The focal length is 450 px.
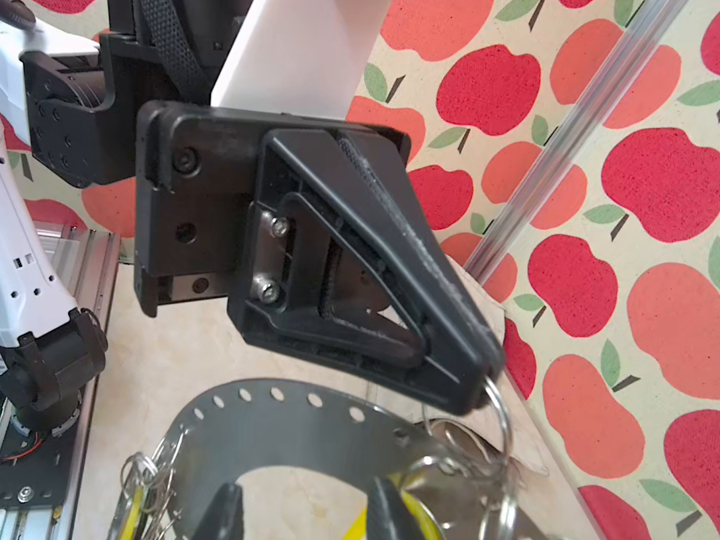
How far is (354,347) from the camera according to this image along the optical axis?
0.392 feet

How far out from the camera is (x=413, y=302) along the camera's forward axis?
10.5cm

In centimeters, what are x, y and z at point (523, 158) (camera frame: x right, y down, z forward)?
(29.7, -19.7, 87.0)

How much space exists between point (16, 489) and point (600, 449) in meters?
0.80

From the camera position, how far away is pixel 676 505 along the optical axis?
67.7 centimetres

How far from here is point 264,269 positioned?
13.5 cm

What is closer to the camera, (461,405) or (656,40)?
(461,405)

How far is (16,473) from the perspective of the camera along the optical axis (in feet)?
1.39

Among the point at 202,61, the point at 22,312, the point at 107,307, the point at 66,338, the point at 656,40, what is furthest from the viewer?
the point at 656,40

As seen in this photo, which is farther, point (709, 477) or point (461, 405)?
point (709, 477)

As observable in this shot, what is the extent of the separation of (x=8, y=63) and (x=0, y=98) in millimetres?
23

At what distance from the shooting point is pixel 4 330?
36.8 centimetres

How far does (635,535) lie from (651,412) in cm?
16.8

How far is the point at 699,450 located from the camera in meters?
0.66

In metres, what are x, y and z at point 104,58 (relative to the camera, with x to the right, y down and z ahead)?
(-0.118, -0.092, 0.188)

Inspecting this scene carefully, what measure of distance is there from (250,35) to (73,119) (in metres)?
0.13

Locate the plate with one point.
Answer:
(281,415)

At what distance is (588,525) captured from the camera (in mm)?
721
